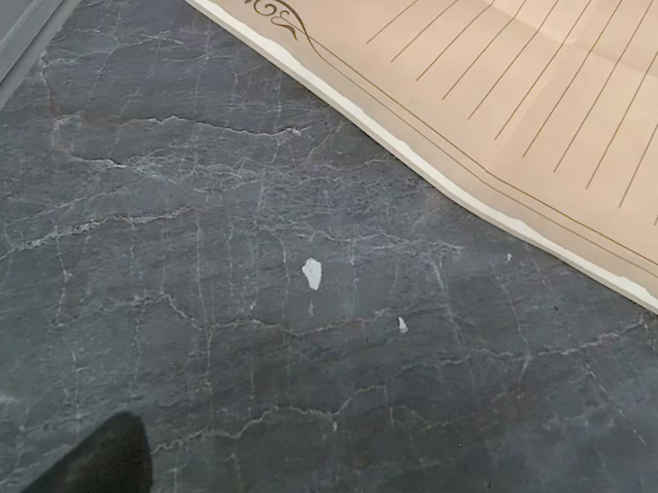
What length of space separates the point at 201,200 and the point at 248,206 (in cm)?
1.8

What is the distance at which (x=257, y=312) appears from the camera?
0.592 ft

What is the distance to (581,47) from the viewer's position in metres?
0.21

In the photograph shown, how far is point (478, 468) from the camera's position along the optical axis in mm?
149

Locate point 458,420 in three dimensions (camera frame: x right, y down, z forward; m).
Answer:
(0.038, 0.044, 0.155)

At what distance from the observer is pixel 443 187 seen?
0.18 metres

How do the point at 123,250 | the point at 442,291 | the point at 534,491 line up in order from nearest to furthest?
the point at 534,491 < the point at 442,291 < the point at 123,250

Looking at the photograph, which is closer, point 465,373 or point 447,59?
point 465,373

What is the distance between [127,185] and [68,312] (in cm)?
4.6

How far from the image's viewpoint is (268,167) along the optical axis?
0.21 m

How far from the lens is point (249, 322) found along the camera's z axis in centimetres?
17.9

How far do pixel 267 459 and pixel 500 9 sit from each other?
187mm

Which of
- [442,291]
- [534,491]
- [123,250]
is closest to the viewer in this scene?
[534,491]

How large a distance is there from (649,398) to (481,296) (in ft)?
0.18

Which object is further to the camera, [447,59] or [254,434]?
[447,59]

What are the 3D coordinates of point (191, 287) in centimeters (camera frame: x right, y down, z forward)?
(-4.3, 1.1, 18.8)

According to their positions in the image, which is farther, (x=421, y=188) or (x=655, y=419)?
(x=421, y=188)

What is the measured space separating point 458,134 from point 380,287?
0.06 m

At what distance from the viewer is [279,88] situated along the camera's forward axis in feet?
0.74

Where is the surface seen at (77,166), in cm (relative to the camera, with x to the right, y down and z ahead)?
(-9.4, -3.1, 22.0)

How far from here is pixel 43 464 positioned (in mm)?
173

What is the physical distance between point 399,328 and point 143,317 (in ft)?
0.27

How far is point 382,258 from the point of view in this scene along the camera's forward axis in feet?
0.59
